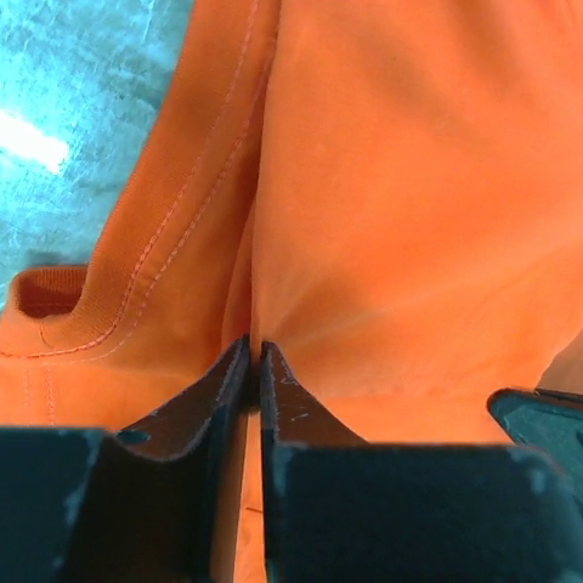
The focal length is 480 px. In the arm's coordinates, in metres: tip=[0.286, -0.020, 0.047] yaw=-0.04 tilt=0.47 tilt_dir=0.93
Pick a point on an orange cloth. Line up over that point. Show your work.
Orange cloth: at (406, 193)
Going straight down, the gripper lands at: (237, 308)
Error right in the picture ≈ 0.063 m
Error up in the picture ≈ 0.038 m
Picture right, in the arm's axes = (cos(yaw), sin(yaw)) = (cos(-0.04), sin(-0.04)) = (0.999, -0.040)
Picture up, in the arm's axes = (-sin(yaw), cos(yaw)) = (0.040, 0.999)
Move = error right * picture right + error up * picture up = 0.063 * (0.999, -0.040) + 0.038 * (0.040, 0.999) = (0.064, 0.035) m
Goal = tip + move = (0.286, -0.020) + (0.064, 0.035) = (0.350, 0.015) m
Length of the move = sqrt(0.064^2 + 0.035^2) = 0.073 m
Lined up to begin with (within 0.02 m)? 0.073 >= 0.02, so no
